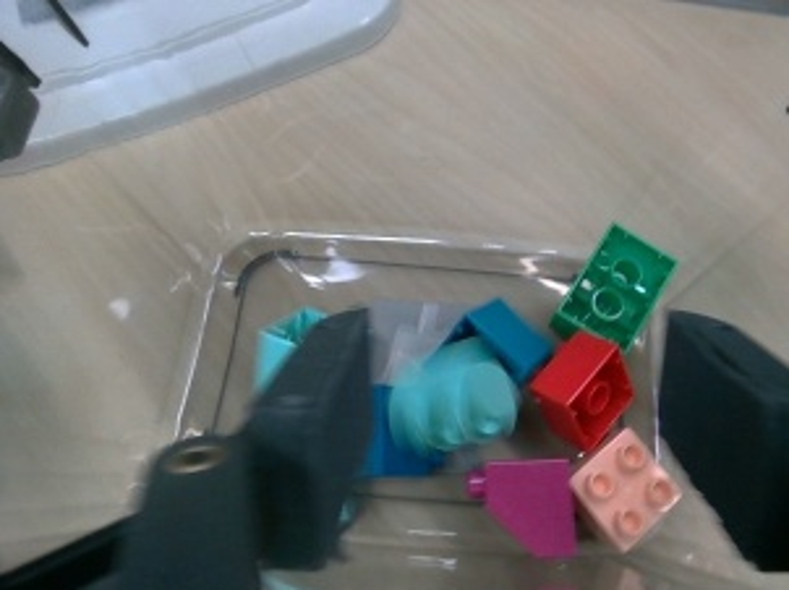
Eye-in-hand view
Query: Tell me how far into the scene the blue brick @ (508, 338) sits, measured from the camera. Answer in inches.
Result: About 8.7 inches.
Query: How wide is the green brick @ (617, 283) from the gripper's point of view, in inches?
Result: roughly 1.3 inches
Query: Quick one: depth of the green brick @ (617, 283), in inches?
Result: About 9.0 inches.
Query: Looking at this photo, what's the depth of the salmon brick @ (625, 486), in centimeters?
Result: 20.3 centimeters.
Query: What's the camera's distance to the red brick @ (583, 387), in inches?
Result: I'd estimate 8.0 inches.
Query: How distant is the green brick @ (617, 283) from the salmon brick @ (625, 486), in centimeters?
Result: Around 7.9 centimeters, point to point.
